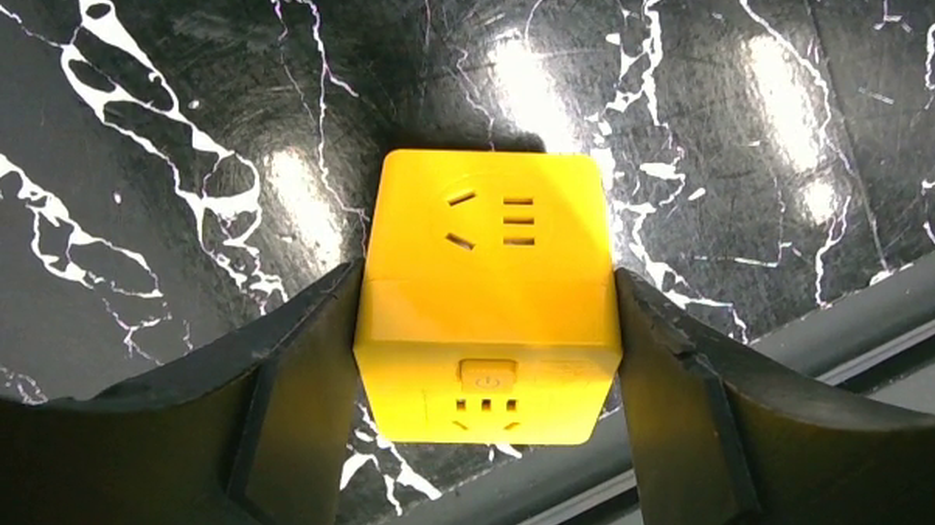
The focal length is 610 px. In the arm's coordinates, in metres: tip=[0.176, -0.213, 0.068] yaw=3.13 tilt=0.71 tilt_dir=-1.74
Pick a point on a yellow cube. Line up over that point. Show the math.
Yellow cube: at (490, 233)
Going straight down, the gripper lands at: (491, 286)
Gap right in the picture ≈ 0.000 m
Gap up in the picture ≈ 0.013 m
Picture right, in the arm's axes = (cos(yaw), sin(yaw)) = (cos(3.13), sin(3.13)) = (-1.000, 0.012)
Picture up, in the arm's axes = (-sin(yaw), cos(yaw)) = (-0.012, -1.000)
Move = gap right × picture right + gap up × picture up = 0.000 × (-1.000, 0.012) + 0.013 × (-0.012, -1.000) = (0.000, -0.013) m
Target = tip + move = (0.176, -0.213) + (0.000, -0.013) = (0.176, -0.226) m
Distance to move = √(0.000² + (-0.013)²) = 0.013 m
Lined up to begin with (within 0.02 m)? 0.013 < 0.02, so yes
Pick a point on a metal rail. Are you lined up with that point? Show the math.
Metal rail: at (870, 344)
Going straight down, the gripper lands at: (491, 286)
Gap right in the picture ≈ 0.163 m
Gap up in the picture ≈ -0.049 m
Picture right, in the arm's axes = (cos(yaw), sin(yaw)) = (cos(3.13), sin(3.13)) = (-1.000, 0.012)
Picture up, in the arm's axes = (-sin(yaw), cos(yaw)) = (-0.012, -1.000)
Move = gap right × picture right + gap up × picture up = 0.163 × (-1.000, 0.012) + (-0.049) × (-0.012, -1.000) = (-0.162, 0.051) m
Target = tip + move = (0.176, -0.213) + (-0.162, 0.051) = (0.014, -0.162) m
Distance to move = √((-0.162)² + 0.051²) = 0.170 m
Lined up (within 0.02 m)? 0.170 ≥ 0.02, so no
